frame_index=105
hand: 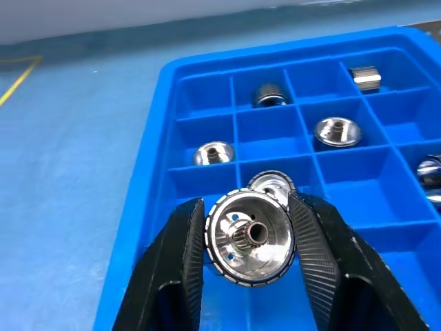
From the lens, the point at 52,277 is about 190 mm away.
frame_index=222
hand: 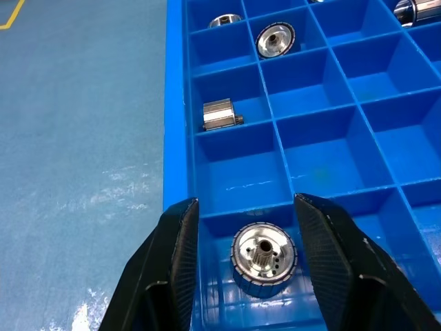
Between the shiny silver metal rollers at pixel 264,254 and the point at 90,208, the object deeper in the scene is the point at 90,208.
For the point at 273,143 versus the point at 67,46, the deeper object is the point at 67,46.
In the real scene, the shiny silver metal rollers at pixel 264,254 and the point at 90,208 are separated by 140 mm, point to point.
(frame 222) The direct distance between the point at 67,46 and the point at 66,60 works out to 29 mm.
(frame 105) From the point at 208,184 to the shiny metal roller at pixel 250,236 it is 104 mm.
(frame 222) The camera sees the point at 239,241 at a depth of 142 mm.
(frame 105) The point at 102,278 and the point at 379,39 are 299 mm apart.
